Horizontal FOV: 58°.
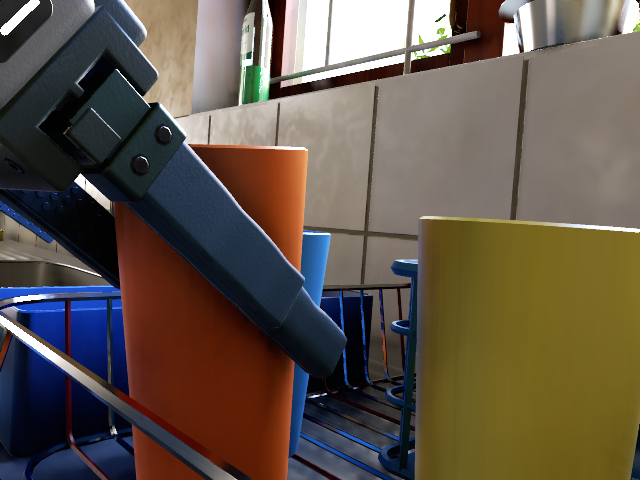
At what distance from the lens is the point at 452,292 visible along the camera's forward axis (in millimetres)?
160

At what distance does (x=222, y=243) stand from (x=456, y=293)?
65mm

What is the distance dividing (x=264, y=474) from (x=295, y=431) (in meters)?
0.111

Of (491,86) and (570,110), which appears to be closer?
(570,110)

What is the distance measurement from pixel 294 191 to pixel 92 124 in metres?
0.080

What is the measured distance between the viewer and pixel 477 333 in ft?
0.505

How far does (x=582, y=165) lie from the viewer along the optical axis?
0.541 m

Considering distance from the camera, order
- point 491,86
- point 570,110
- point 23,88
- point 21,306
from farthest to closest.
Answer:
point 491,86
point 570,110
point 21,306
point 23,88

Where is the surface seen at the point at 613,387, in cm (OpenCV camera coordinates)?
(7.6, 3.8, 14.9)

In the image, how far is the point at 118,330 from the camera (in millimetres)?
356

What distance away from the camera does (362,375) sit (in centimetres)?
50.5

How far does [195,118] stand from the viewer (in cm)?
109.4

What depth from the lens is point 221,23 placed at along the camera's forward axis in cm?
115.1

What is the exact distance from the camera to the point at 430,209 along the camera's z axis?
672 mm

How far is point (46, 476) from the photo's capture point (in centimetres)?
30.8

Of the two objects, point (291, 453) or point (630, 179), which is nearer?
point (291, 453)

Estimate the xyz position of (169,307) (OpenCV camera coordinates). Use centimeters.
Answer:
(-4.7, 2.1, 17.8)

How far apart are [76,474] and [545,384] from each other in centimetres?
26.8

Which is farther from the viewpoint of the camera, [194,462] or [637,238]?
[637,238]

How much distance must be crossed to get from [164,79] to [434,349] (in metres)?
1.166

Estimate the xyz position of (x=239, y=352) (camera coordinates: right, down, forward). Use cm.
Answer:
(-2.6, 3.6, 18.3)

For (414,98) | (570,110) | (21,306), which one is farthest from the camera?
(414,98)

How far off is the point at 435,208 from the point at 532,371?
1.737ft
